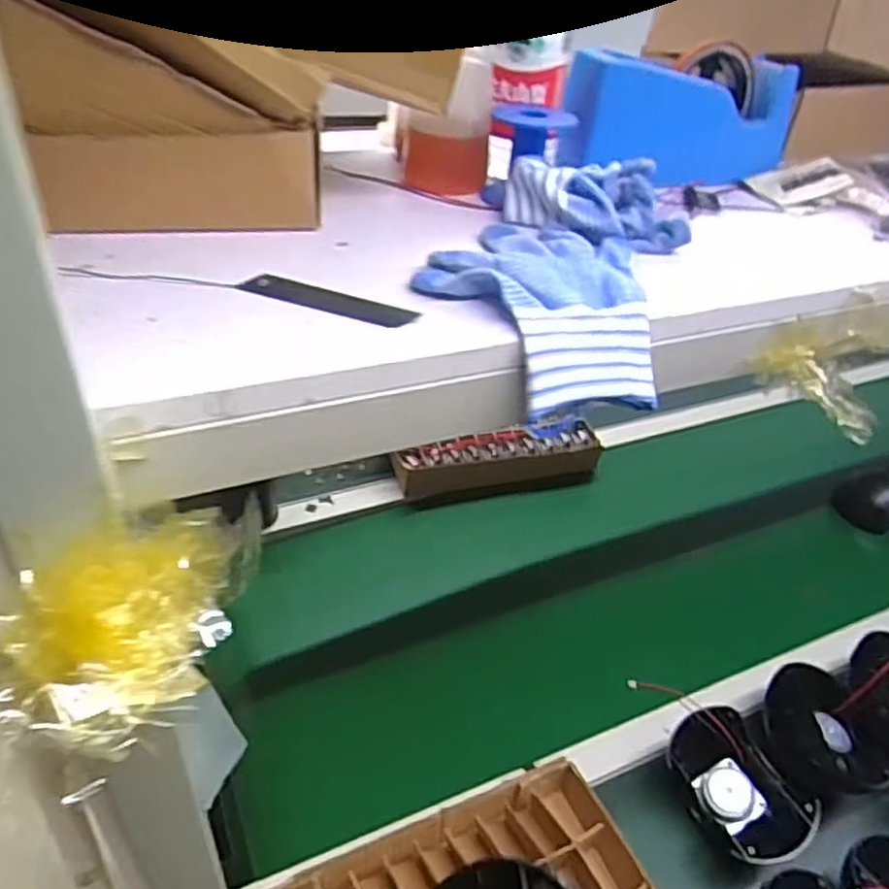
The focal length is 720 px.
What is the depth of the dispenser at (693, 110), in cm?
60.8
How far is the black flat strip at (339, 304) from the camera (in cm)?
39.4
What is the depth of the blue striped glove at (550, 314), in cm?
43.0
